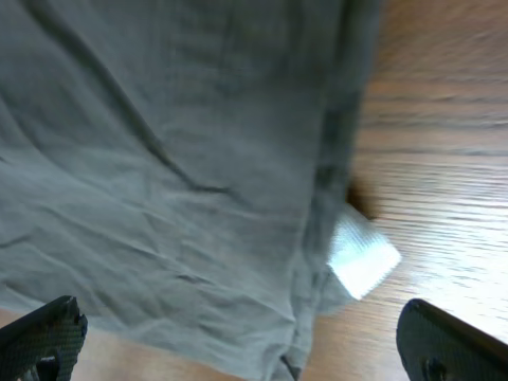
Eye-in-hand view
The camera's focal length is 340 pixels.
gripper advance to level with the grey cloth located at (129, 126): 5.6 centimetres
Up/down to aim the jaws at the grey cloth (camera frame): up
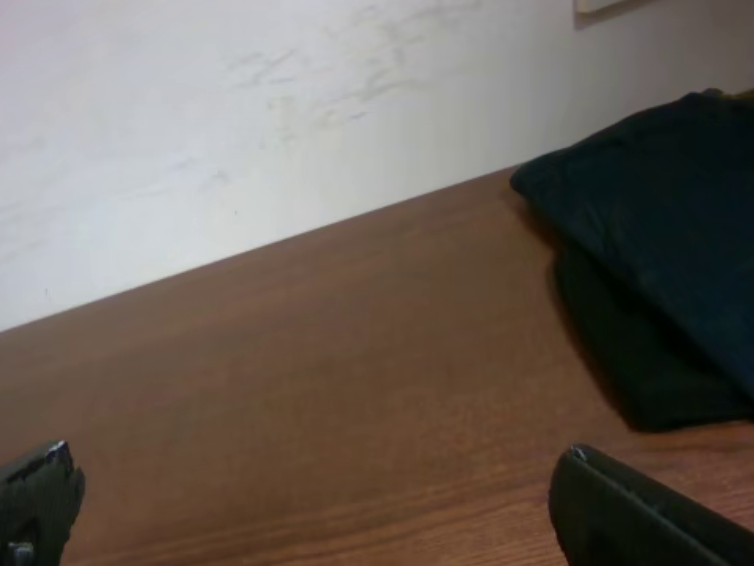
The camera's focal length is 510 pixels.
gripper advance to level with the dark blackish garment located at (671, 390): 14.9 centimetres
